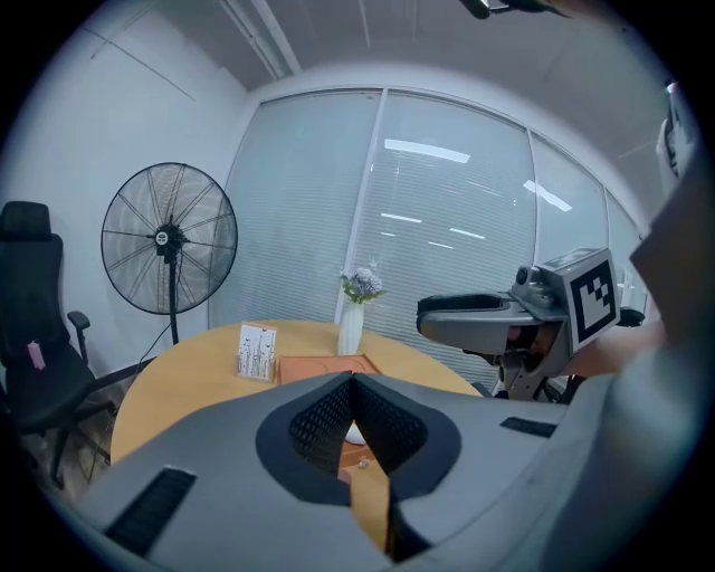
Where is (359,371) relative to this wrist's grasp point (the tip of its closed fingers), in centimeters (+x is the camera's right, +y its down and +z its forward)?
(-0.5, 16.8, 30.1)

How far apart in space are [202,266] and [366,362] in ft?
3.23

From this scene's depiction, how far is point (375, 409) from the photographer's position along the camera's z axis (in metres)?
0.07

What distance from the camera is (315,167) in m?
0.90

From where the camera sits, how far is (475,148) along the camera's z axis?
74.5 cm

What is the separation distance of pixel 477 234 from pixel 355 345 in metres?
0.86

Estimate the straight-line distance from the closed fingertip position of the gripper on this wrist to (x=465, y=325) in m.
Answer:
0.08

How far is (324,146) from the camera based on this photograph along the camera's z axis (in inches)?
34.71

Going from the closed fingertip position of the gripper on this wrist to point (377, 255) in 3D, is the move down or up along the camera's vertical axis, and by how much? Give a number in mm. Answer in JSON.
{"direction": "up", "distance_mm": 218}

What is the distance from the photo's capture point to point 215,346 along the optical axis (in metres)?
0.42

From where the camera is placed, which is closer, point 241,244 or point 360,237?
point 360,237

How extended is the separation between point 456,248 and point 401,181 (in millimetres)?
474

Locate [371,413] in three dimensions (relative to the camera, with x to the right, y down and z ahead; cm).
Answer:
(0.7, 6.9, 7.8)

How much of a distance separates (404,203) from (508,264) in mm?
691

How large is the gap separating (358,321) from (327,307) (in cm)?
42.7

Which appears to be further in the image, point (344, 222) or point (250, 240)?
point (250, 240)

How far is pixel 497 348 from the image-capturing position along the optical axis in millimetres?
109

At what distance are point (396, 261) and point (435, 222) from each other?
30.2cm

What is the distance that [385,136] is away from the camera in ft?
2.69

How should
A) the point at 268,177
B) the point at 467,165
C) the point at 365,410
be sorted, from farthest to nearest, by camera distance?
the point at 268,177 > the point at 467,165 > the point at 365,410

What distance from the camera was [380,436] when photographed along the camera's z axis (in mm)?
70

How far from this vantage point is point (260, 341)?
0.38 m

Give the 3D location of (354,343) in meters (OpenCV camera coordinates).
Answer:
(-0.011, 0.193, 0.550)

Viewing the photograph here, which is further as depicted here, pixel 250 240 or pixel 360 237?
pixel 250 240

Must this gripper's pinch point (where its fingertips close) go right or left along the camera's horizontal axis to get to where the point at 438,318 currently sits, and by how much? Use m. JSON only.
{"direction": "right", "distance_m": 0.061}

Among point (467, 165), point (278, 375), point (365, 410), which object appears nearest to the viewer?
point (365, 410)

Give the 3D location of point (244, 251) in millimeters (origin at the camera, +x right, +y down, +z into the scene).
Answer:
(-772, -234, 1007)
